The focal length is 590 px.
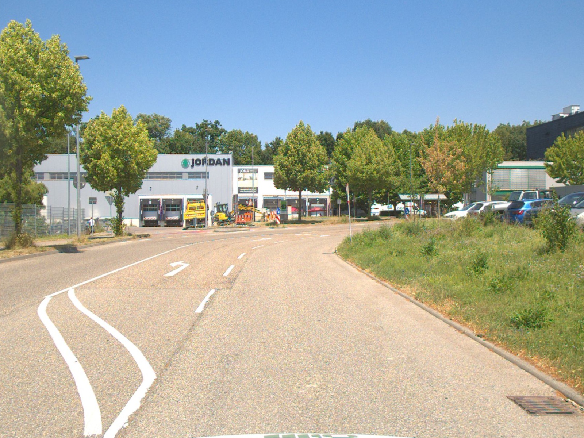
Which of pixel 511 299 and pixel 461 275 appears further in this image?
pixel 461 275

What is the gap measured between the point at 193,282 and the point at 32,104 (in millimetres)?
9754

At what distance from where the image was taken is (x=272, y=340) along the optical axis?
7249 mm

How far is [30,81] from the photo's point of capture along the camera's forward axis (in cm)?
2010

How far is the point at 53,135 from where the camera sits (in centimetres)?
2261

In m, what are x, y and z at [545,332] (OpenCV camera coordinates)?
(3.06, 1.31, 7.18)

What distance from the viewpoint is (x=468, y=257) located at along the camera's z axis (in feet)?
48.0

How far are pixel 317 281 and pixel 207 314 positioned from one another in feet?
16.6

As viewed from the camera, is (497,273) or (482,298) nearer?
(482,298)

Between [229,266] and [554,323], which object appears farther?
[229,266]

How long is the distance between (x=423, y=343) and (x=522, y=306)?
2104 millimetres

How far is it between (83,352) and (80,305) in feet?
11.6

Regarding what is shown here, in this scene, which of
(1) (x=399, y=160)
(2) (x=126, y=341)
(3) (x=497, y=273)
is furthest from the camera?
(1) (x=399, y=160)

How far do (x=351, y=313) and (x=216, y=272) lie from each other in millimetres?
7189

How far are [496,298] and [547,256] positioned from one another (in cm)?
502

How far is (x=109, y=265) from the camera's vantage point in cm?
1715

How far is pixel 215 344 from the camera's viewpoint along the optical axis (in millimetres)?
6987

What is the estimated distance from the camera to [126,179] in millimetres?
35760

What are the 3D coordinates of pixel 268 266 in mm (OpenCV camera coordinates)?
(-701, 1371, 17689)

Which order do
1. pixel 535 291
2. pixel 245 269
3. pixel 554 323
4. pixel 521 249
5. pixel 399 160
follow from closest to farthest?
pixel 554 323 → pixel 535 291 → pixel 521 249 → pixel 245 269 → pixel 399 160

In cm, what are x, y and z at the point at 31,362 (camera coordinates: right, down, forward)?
(-272, 142, 610)

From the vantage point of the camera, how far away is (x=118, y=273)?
49.2 feet

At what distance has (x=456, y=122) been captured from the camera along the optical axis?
57503 mm
